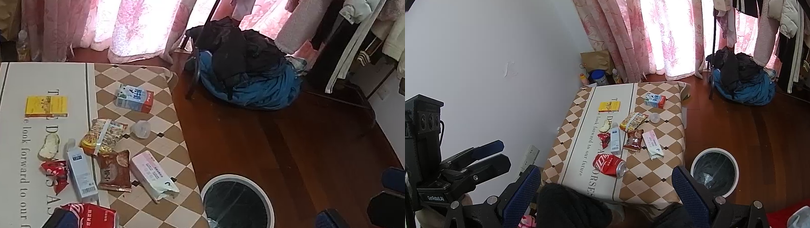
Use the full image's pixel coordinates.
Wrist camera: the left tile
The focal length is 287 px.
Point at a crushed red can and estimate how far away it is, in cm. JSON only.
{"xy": [95, 223], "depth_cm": 43.7}
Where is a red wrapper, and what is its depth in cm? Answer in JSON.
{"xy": [54, 172], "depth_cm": 48.6}
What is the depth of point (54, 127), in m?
0.565
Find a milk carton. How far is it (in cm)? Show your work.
Position in the image: (134, 98)
Edge pixels: (116, 96), (152, 101)
Size in the image = √((152 - 116)² + (101 - 96)²) = 36 px
Real size ≈ 8.6 cm
Depth = focal length · real size / size in the image = 287 · 8.6 / 36 = 68.6 cm
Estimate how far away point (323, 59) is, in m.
1.318
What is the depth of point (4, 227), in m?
0.402
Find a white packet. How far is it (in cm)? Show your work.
Position in the image: (153, 178)
Edge pixels: (135, 155), (167, 195)
Size in the image = √((167 - 135)² + (195 - 155)²) = 51 px
Real size ≈ 10.0 cm
Depth = focal length · real size / size in the image = 287 · 10.0 / 51 = 56.3 cm
